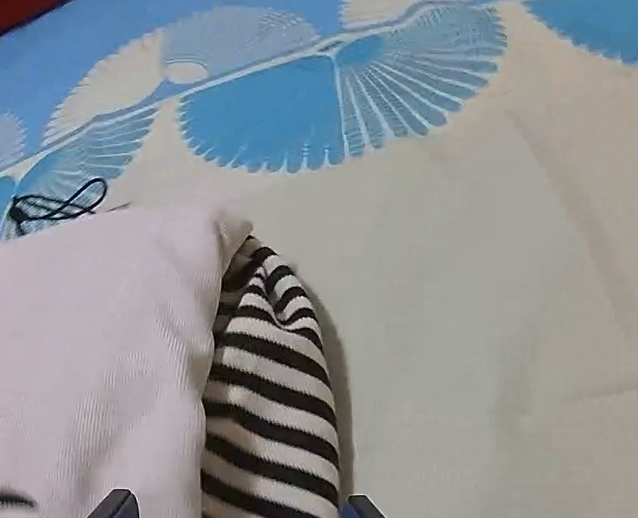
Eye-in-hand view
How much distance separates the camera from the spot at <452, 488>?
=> Roughly 23.1 centimeters.
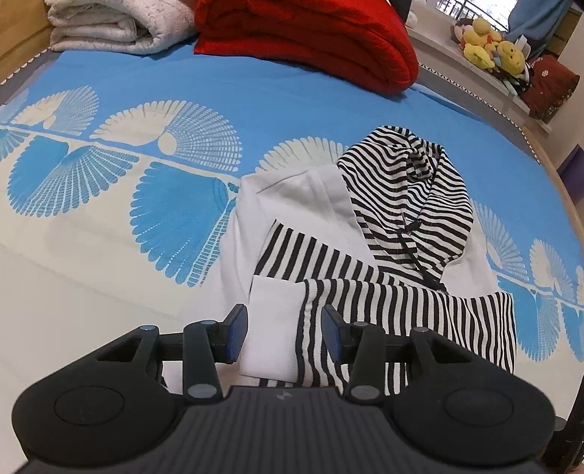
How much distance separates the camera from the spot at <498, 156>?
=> Roughly 65.9 centimeters.
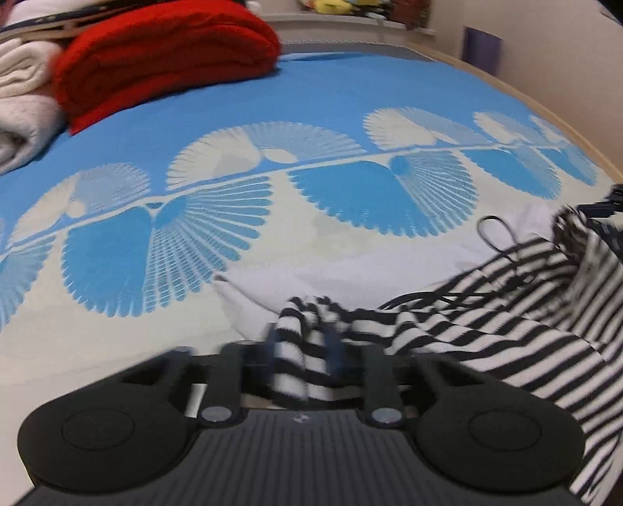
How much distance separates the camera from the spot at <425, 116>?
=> Roughly 49.3 centimeters.
